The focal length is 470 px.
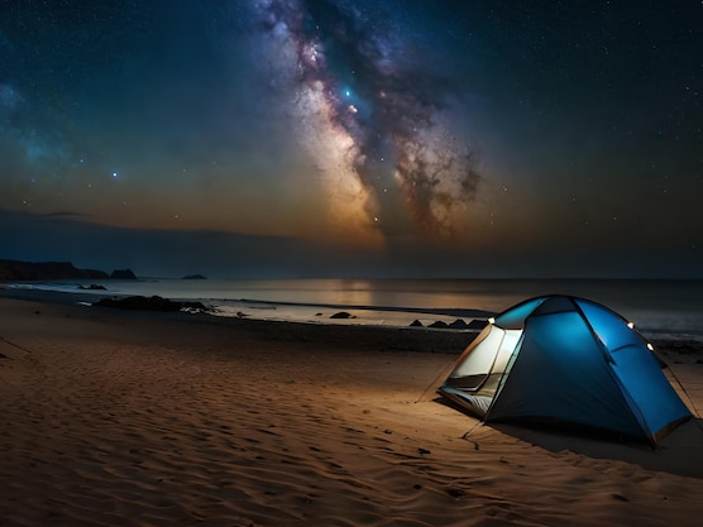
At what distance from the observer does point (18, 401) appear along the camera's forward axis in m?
7.64

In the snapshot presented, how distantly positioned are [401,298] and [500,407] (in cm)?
5601

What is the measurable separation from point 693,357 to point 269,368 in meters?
15.6

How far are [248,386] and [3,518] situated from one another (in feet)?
22.5

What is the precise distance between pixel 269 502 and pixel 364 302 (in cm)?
5121

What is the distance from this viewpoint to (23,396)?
805 centimetres

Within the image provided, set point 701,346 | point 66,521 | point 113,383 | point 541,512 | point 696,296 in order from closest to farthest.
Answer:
point 66,521 → point 541,512 → point 113,383 → point 701,346 → point 696,296

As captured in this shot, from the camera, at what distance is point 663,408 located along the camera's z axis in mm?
7526

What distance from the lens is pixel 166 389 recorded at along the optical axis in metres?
9.51

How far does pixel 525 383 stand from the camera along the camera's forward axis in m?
7.67

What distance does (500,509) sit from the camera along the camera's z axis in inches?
169

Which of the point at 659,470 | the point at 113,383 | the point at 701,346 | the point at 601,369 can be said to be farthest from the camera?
the point at 701,346

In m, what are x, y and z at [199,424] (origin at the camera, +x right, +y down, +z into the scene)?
(-2.26, 2.38, 6.82)

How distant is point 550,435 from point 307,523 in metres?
4.69

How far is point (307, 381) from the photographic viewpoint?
37.6 feet

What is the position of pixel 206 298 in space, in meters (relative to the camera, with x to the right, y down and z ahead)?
(-17.93, 4.44, 56.96)

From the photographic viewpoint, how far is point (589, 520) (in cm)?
424

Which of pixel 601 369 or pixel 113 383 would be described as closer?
pixel 601 369

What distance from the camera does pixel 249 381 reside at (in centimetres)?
1104

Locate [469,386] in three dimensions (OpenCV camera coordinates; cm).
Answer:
(247, 259, 987)

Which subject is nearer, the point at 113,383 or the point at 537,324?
the point at 537,324

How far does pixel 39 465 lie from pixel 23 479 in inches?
16.6
